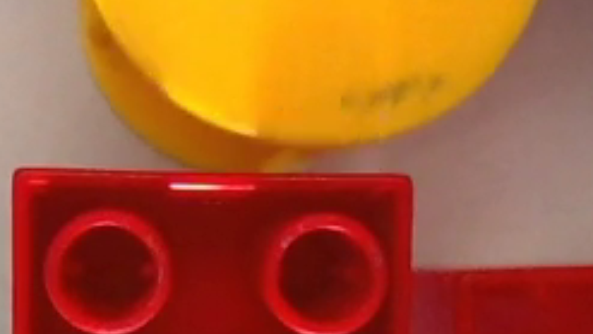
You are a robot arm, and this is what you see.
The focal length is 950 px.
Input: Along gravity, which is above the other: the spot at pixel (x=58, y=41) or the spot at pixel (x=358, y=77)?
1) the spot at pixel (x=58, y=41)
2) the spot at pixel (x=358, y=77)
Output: 2
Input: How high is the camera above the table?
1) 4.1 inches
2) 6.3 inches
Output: 1
